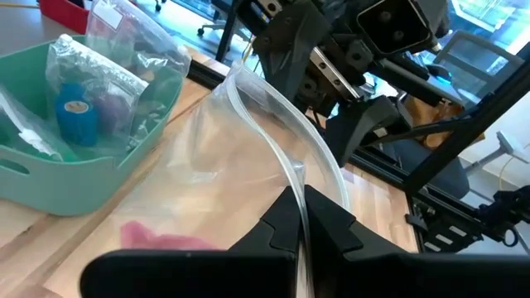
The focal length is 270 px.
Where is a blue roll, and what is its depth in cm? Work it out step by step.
Position in the image: (76, 112)
Opposite edges: (76, 100), (76, 143)
Size in pixels = 143 - 100 = 43 px
Physical size ≈ 6.6 cm
Distance from the camera = focal length * physical size / size in pixels = 270 * 6.6 / 43 = 41.4 cm
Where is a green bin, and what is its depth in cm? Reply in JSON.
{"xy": [63, 189], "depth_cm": 28.6}
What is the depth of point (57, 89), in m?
0.38
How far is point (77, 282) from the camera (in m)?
0.29
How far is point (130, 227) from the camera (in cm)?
35.4
